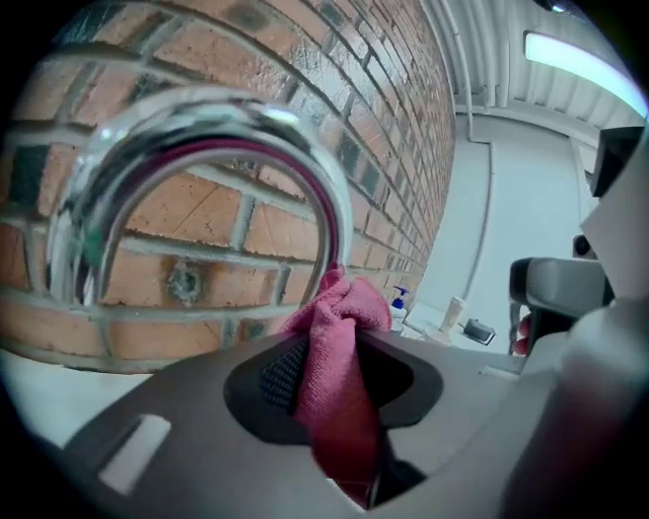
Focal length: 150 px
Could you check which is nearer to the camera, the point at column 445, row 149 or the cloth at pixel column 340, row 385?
The cloth at pixel column 340, row 385
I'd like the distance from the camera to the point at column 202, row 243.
11.5 centimetres
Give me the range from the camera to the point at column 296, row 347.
8.1 centimetres
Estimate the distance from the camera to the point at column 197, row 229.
10.9 centimetres
